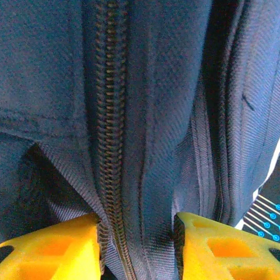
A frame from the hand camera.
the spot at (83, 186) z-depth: 7.5 cm
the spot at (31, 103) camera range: 6.2 cm
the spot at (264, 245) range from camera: 6.4 cm
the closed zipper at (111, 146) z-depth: 6.8 cm
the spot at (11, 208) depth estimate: 7.2 cm
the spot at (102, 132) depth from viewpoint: 6.7 cm
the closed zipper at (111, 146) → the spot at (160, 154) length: 1.5 cm
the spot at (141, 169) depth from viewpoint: 7.1 cm
